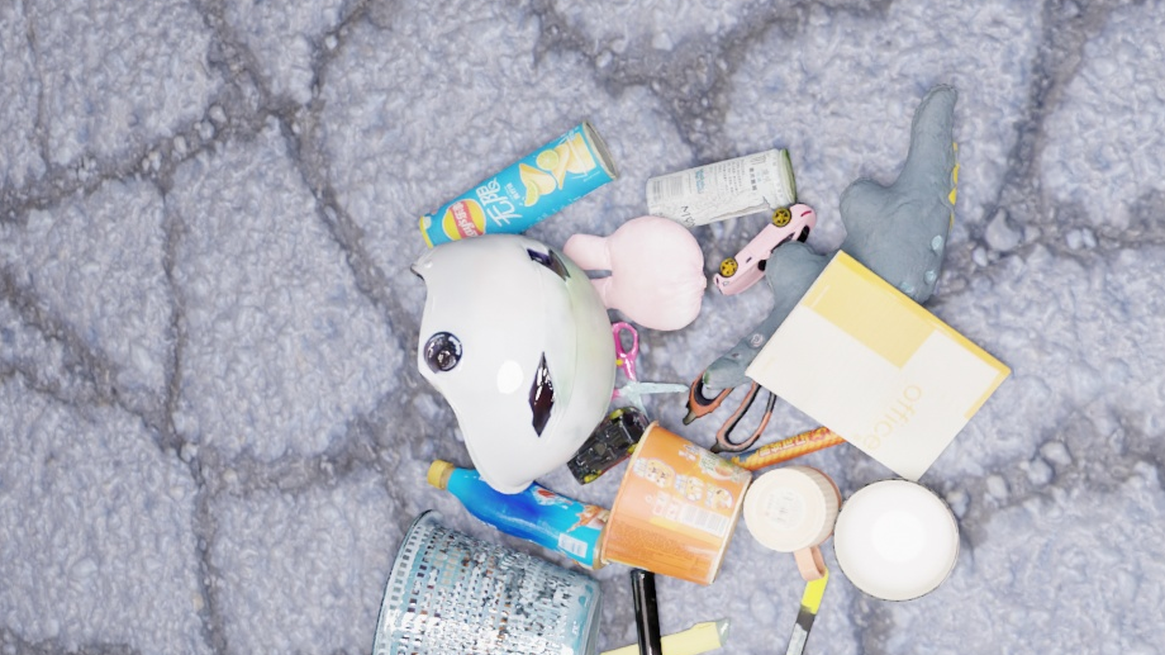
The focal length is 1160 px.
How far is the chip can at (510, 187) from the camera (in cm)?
124.1
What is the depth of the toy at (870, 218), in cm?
111.0
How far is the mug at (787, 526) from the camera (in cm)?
112.5
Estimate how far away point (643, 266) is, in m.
1.170
